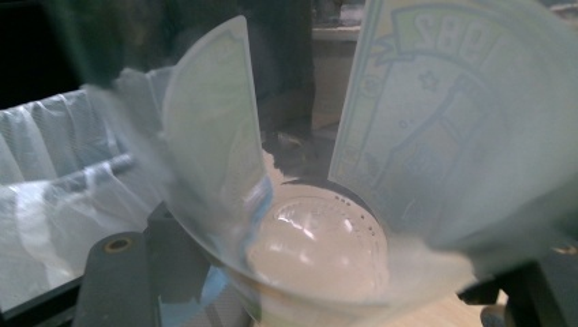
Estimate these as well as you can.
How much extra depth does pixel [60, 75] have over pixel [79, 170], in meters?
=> 0.689 m
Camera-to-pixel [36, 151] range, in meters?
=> 0.297 m
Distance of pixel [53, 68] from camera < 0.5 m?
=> no
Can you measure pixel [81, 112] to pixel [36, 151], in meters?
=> 0.058 m
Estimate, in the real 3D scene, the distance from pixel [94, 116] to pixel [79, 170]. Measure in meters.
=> 0.063 m
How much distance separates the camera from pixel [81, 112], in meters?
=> 0.324 m
